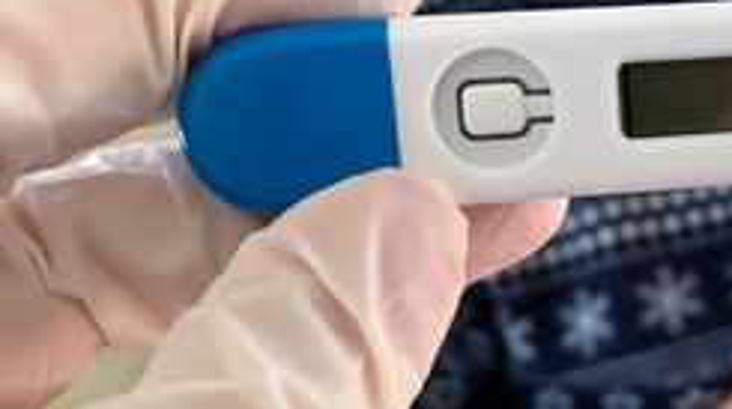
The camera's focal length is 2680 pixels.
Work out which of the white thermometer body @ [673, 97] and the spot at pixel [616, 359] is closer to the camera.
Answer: The white thermometer body @ [673, 97]
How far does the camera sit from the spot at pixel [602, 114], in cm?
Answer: About 26.3 centimetres
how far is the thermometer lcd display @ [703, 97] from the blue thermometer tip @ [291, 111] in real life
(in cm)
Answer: About 4.0 centimetres
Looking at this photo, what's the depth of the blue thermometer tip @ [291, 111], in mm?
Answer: About 262 millimetres
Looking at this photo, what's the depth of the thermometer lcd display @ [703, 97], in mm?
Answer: About 263 millimetres
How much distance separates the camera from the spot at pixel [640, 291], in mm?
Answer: About 388 millimetres
